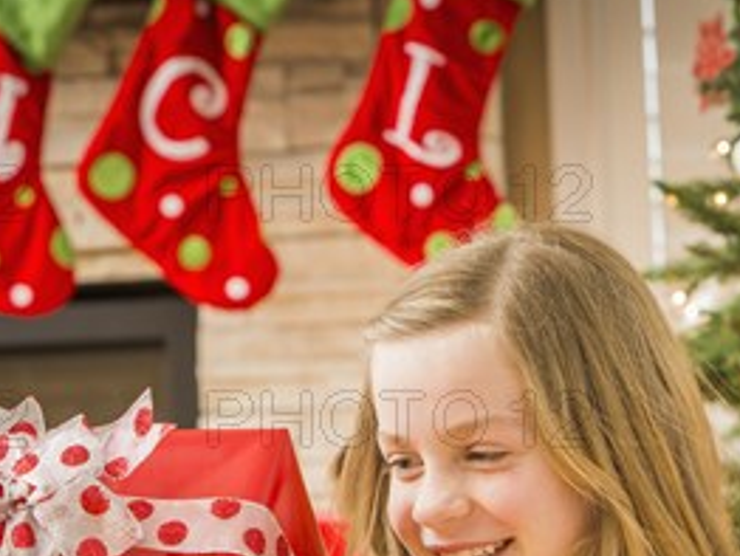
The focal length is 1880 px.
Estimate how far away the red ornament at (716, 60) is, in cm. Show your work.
Edges: (719, 13), (708, 108)
True span ≈ 12.8 cm
Apparent span = √((719 - 708)² + (108 - 13)²) = 96 px
Distance = focal length · true span / apparent span = 1880 · 12.8 / 96 = 250.7 cm
